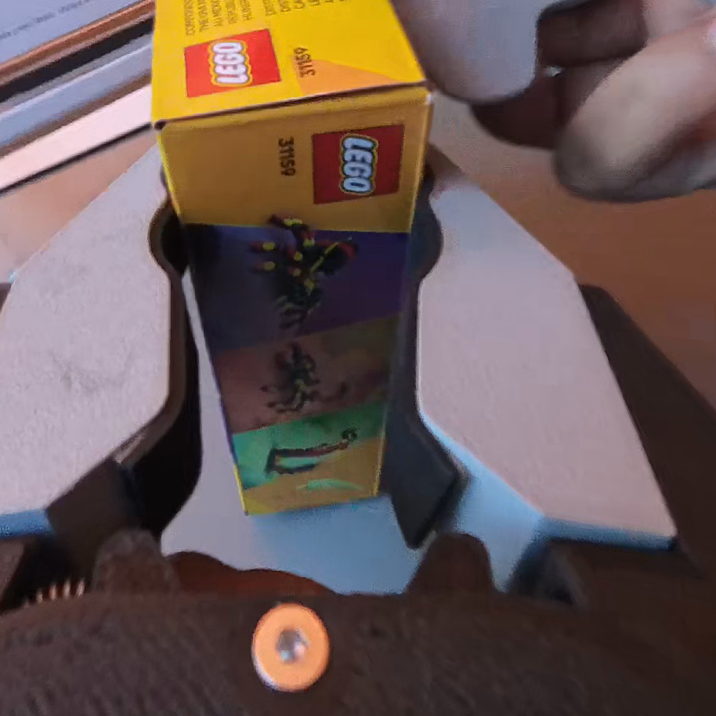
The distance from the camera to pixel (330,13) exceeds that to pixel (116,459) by 1 inch.
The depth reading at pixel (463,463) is 3 inches.
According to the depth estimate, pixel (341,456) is 8 inches from the camera.
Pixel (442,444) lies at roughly 3 inches from the camera.
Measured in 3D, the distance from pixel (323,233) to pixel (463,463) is 2 inches.
